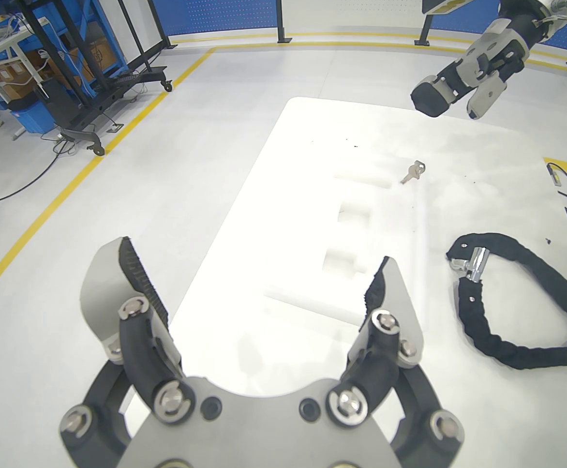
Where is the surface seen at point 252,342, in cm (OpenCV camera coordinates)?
(-3.9, 13.8, 28.5)

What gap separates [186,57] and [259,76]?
117.9cm

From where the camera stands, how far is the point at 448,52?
226.5 cm

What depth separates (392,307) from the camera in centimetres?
9.1

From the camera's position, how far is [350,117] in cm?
58.4

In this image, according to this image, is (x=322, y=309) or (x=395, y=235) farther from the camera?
(x=395, y=235)

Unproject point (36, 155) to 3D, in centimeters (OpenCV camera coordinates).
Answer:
(-208.0, -67.8, 168.6)

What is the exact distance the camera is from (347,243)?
1.111 ft

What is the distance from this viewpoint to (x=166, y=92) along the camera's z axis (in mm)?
2137

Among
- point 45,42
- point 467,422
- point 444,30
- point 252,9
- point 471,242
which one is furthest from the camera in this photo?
point 252,9

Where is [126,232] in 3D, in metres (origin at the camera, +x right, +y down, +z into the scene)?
(-0.833, -0.011, 1.151)

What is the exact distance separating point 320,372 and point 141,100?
2.677 meters

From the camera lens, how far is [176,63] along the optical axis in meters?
2.559

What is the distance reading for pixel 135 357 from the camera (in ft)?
0.215

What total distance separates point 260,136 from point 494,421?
1666mm

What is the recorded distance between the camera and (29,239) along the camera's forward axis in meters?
1.147

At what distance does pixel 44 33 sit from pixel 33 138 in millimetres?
1068

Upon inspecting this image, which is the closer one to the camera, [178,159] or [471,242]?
[471,242]

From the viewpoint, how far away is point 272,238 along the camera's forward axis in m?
0.355

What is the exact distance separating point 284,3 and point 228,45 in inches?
30.66

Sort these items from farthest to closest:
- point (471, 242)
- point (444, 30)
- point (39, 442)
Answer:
point (444, 30) → point (39, 442) → point (471, 242)

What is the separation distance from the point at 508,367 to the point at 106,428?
40.6 cm

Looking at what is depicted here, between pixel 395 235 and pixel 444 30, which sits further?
pixel 444 30
